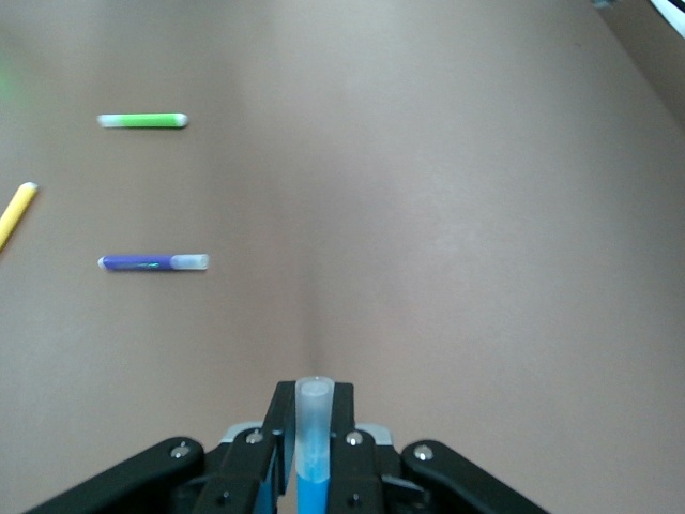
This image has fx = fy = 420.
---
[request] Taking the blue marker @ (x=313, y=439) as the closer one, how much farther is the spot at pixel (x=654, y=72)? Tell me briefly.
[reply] Something like 21 cm.
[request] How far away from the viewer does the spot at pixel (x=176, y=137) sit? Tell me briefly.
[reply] 50 cm from the camera.
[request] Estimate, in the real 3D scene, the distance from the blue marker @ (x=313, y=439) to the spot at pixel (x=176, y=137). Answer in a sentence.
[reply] The distance is about 45 cm.
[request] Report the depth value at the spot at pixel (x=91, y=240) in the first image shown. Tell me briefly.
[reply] 48 cm or so.
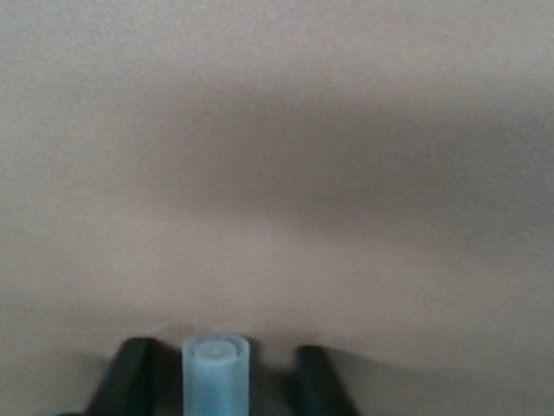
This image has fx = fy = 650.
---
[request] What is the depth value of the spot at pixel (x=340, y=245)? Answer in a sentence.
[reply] It's roughly 15 cm from the lens.
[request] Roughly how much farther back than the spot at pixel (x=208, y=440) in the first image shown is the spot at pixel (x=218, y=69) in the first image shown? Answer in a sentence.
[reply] The gap is 16 cm.
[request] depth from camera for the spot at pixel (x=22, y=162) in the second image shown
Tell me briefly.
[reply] 15 cm from the camera.
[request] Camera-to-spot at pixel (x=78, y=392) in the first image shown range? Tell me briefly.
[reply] Estimated at 41 cm.
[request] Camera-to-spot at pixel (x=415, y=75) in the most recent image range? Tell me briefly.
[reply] Looks like 14 cm.
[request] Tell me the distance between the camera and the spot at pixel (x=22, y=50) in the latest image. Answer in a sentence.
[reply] It's 14 cm away.
